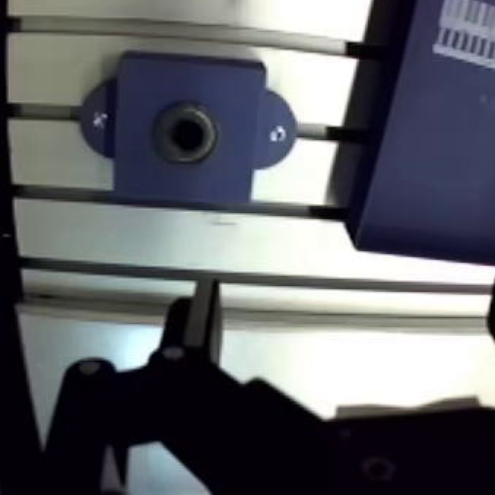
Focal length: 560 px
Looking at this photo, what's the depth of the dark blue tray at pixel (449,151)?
Roughly 32 centimetres
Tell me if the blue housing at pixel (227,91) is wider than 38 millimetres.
Yes
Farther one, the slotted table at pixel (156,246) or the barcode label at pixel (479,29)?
The slotted table
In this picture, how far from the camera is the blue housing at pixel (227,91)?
Roughly 28 centimetres
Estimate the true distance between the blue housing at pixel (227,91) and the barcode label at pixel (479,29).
Roughly 15 centimetres
